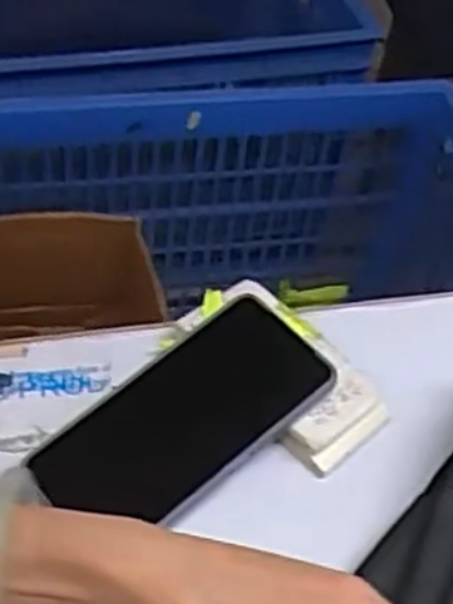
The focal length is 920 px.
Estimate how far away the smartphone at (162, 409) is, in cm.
50.6
